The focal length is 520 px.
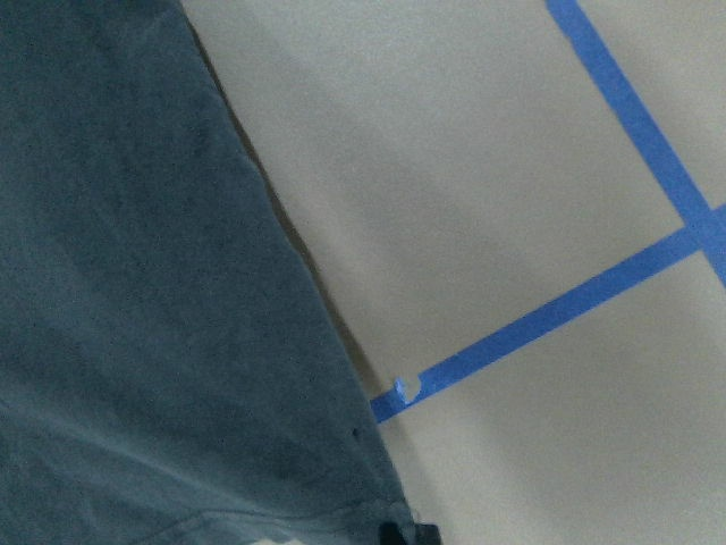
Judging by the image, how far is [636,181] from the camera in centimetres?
19.0

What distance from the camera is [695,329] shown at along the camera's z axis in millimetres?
188

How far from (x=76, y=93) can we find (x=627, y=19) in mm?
217

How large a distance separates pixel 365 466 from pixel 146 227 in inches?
5.01

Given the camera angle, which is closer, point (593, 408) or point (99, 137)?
point (593, 408)

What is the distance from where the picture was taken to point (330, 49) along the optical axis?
0.211m

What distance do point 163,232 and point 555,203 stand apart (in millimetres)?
153

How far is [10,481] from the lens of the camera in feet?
0.746

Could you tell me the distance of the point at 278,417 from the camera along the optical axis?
0.653 feet

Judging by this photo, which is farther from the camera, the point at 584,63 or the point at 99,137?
the point at 99,137

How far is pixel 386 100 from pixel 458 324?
3.64 inches

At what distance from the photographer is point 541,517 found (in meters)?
0.201

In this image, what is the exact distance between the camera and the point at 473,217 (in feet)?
0.662

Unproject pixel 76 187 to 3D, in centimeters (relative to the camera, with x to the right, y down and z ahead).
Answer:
(-11.9, -3.4, 21.7)

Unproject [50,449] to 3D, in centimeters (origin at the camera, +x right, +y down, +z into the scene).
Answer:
(-13.3, 7.6, 22.2)

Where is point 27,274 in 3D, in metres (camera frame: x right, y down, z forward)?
(-0.143, 0.001, 0.222)

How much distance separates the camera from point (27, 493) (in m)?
0.227

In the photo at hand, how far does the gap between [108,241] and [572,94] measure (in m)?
0.191

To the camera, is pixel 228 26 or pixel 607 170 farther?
pixel 228 26

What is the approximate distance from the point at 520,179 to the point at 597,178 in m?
0.027

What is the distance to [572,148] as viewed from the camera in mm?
194
